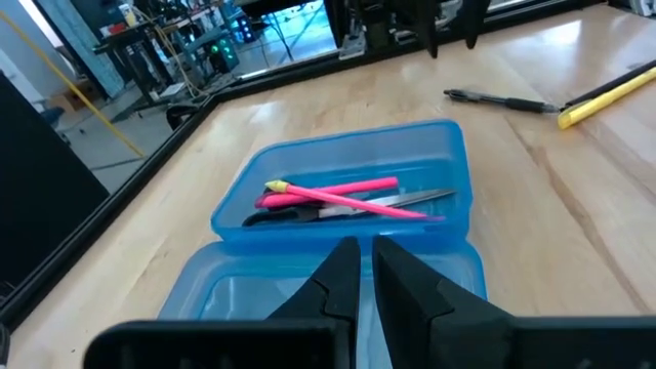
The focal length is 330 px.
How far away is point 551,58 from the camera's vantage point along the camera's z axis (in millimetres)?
433

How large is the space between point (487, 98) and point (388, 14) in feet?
1.027

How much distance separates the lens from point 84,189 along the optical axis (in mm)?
2141

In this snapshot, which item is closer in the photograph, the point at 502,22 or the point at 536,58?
the point at 536,58

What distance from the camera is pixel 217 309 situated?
256 mm

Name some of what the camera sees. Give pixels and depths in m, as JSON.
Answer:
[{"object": "pink pen", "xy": [333, 191], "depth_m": 0.311}]

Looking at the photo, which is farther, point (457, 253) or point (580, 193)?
point (580, 193)

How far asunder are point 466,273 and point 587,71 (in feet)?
1.114

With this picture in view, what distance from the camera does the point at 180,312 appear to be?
24.8 cm

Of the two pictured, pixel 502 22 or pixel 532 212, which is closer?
pixel 532 212

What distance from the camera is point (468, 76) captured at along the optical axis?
1.534 feet

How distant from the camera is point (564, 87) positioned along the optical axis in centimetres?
37.0

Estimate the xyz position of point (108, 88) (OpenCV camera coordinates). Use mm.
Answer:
(-3154, -1417, 4663)

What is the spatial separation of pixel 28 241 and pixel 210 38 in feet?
11.619

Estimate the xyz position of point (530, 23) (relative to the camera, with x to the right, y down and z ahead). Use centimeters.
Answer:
(34.3, -28.4, 56.4)

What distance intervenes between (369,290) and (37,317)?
0.333 m

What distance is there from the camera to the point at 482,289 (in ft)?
0.601

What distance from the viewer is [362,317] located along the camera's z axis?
219 millimetres
